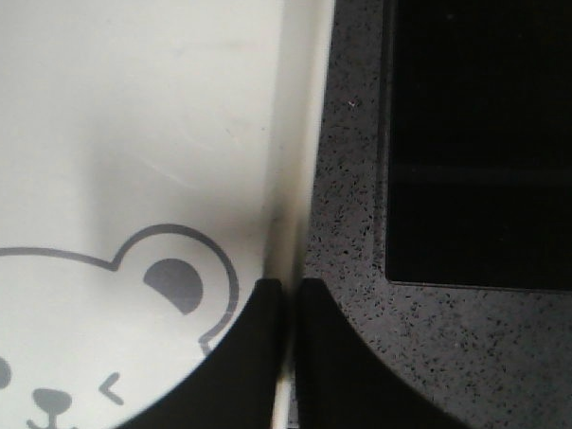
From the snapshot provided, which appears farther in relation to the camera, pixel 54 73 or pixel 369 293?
pixel 369 293

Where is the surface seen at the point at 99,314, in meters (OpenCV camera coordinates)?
(-0.062, 0.033, 0.159)

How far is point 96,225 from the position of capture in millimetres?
157

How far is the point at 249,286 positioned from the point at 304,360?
0.200 feet

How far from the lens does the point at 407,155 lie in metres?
0.250

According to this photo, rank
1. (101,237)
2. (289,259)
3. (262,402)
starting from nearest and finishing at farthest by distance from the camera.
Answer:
(262,402) → (289,259) → (101,237)

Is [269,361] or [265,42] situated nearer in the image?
[269,361]

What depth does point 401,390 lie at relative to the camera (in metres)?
0.073

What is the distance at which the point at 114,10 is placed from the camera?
0.449 ft

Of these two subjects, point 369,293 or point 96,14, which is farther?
point 369,293

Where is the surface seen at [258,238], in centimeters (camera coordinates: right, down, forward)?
(-0.9, 0.8, 15.1)

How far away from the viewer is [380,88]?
0.260 m

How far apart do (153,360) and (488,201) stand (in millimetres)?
179

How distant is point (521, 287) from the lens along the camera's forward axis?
242mm

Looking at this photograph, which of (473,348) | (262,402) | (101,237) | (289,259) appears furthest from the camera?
(473,348)

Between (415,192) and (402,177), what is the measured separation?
1.1 centimetres

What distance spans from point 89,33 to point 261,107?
0.055 meters

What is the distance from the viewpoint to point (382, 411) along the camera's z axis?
0.066 m

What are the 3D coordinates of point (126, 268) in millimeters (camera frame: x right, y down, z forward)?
(-53, 18, 158)

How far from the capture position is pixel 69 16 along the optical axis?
5.40 inches

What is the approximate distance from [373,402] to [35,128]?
0.134 metres

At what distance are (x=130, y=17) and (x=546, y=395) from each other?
25.7cm

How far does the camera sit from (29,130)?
150 mm
